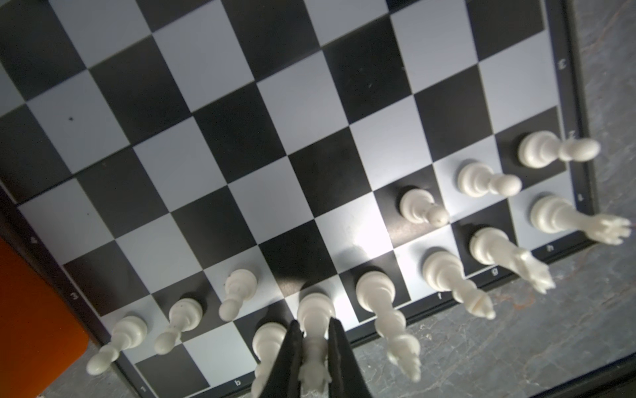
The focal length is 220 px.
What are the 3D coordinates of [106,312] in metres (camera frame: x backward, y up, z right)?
(-0.119, -0.055, -0.113)

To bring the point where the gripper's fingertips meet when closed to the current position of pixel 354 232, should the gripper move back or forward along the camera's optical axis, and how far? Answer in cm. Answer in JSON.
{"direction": "forward", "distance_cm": 2.0}

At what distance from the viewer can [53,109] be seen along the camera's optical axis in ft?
0.321

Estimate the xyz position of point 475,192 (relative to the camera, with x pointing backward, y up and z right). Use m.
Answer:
(-0.105, 0.005, 0.075)

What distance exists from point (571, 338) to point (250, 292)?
8.71 inches

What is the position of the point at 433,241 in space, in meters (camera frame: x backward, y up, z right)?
(-0.117, -0.019, 0.062)

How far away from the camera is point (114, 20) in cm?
9.1

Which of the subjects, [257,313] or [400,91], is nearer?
[400,91]

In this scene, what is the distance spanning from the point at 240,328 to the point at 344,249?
0.233 feet

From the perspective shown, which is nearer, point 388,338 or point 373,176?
point 388,338

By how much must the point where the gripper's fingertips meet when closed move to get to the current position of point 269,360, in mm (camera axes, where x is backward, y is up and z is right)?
(-14, -21, -22)

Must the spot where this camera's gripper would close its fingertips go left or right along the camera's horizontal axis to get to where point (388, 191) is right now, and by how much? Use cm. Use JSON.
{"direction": "right", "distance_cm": 3.7}

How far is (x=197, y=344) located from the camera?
0.410ft

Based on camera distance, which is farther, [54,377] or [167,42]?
[54,377]

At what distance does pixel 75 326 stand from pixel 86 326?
24 millimetres

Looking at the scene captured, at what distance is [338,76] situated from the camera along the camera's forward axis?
0.324 feet

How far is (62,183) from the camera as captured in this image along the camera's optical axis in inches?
4.11

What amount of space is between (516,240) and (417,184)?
64 mm

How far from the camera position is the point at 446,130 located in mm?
106

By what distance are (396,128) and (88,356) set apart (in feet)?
0.746

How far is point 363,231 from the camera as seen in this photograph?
114mm

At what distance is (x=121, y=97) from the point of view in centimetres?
9.8

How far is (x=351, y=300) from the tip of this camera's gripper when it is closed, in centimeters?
3.5

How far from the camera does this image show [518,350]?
0.512 ft

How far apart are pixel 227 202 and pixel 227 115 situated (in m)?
0.037
